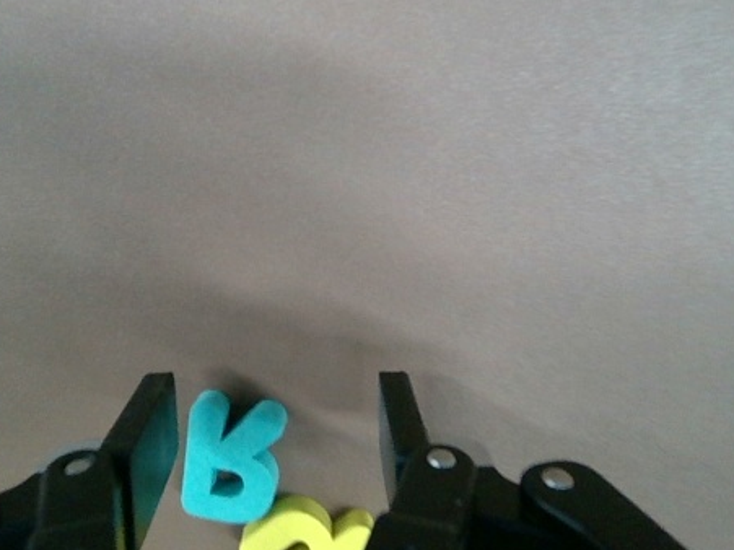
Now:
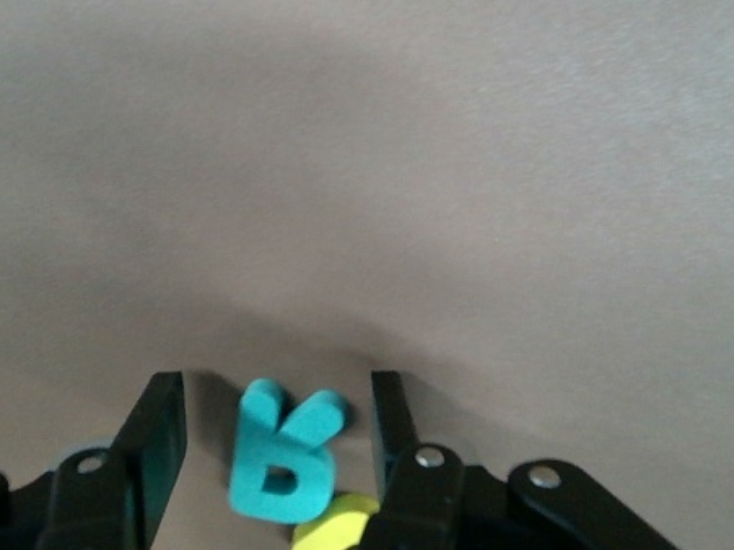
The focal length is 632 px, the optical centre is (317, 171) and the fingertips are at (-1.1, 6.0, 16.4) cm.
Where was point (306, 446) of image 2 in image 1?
[251, 451]
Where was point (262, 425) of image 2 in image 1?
[210, 432]
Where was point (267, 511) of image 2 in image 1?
[216, 512]
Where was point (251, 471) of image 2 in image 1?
[200, 474]
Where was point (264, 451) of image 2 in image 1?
[212, 456]
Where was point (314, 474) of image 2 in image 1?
[258, 477]
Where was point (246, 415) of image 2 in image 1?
[195, 423]
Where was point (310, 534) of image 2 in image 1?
[255, 533]
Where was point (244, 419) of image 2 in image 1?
[193, 427]
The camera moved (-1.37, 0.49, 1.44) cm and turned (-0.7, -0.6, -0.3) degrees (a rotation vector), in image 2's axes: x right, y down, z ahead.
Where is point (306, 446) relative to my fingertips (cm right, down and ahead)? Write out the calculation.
Match in image 1: (251, 451)
Lens distortion: small
With the camera's turn undone = (251, 451) rotated by (0.7, 0.6, 0.3) degrees = (257, 441)
Disparity in x = 257 - 306 = -49 px
Pixels from centre = 257 - 317 = -60 px
Depth = (focal length * move right - pixels from centre * move ahead) / disparity = (632 * (-1.37) - (-60) * 1.44) / (-49) = (-865.84 - (-86.4)) / (-49) = -779.44 / (-49) = 15.9 cm
Right of the camera = (x - centre x) * depth / focal length = (306 - 317) * 15.9 / 632 = -0.3 cm
Down from the camera = (y - centre y) * depth / focal length = (446 - 171) * 15.9 / 632 = 6.9 cm
From the fingertips = (right, down, depth) - fingertips = (-0.3, 6.9, 15.9) - (-1.1, 6.0, 16.4) = (0.8, 0.9, -0.5) cm
If I closed now, would that point be between the fingertips? yes
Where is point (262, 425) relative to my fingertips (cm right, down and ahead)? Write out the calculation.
Match in image 1: (210, 432)
Lens distortion: small
With the camera's turn undone = (210, 432) rotated by (0.7, 0.6, 0.3) degrees = (216, 422)
Disparity in x = 216 - 262 = -46 px
Pixels from centre = 216 - 317 = -101 px
Depth = (focal length * move right - pixels from centre * move ahead) / disparity = (632 * (-1.37) - (-101) * 1.44) / (-46) = (-865.84 - (-145.44)) / (-46) = -720.4 / (-46) = 15.7 cm
Right of the camera = (x - centre x) * depth / focal length = (262 - 317) * 15.7 / 632 = -1.4 cm
Down from the camera = (y - centre y) * depth / focal length = (425 - 171) * 15.7 / 632 = 6.3 cm
From the fingertips = (right, down, depth) - fingertips = (-1.4, 6.3, 15.7) - (-1.1, 6.0, 16.4) = (-0.3, 0.3, -0.7) cm
If I closed now, would that point be between the fingertips? yes
